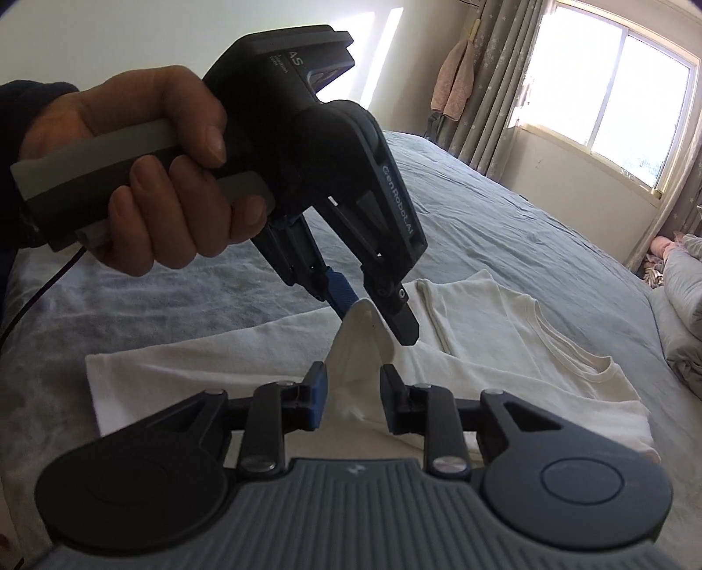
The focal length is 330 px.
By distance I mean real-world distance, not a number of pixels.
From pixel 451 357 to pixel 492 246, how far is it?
405 mm

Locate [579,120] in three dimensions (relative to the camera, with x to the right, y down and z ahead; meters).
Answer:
(1.779, -1.346, 1.851)

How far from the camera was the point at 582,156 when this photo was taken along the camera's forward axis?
1.869 metres

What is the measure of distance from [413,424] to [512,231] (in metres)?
0.779

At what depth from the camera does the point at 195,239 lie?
13.2cm

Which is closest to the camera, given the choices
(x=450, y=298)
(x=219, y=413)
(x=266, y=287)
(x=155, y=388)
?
(x=219, y=413)

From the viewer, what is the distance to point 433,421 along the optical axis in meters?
0.073

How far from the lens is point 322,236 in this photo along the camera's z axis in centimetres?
39.7

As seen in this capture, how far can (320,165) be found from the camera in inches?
5.43

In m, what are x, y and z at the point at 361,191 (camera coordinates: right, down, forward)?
(0.003, -0.043, 0.139)

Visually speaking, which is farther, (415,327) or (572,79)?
(572,79)

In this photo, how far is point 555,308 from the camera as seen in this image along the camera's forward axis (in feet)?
1.451

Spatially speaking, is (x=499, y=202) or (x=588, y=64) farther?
(x=588, y=64)

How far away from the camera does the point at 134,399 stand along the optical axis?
0.149 metres

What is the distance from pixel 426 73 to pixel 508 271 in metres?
2.489

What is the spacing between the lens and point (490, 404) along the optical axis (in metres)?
0.078

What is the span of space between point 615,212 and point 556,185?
21.03 inches

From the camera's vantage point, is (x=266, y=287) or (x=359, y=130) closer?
(x=359, y=130)

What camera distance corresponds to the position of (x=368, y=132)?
125 mm

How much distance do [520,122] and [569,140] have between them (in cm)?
43.1

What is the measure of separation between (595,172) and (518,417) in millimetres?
2662

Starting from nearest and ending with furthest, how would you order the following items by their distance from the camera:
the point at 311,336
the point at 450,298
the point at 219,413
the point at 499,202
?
the point at 219,413
the point at 311,336
the point at 450,298
the point at 499,202

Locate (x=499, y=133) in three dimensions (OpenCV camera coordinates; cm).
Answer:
(114.5, -124.2, 217.7)
